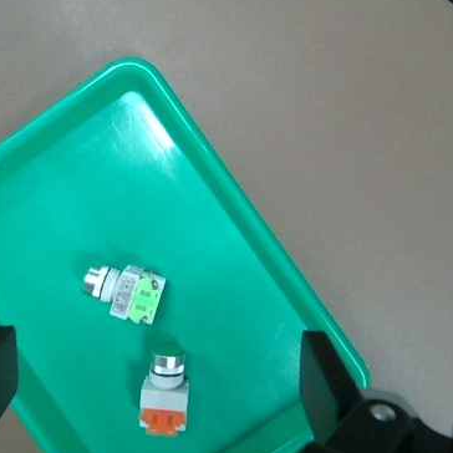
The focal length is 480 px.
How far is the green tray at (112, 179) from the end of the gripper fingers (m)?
Looks like 0.26 m.
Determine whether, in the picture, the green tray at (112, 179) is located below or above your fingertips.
In the picture, the green tray at (112, 179) is above the fingertips.
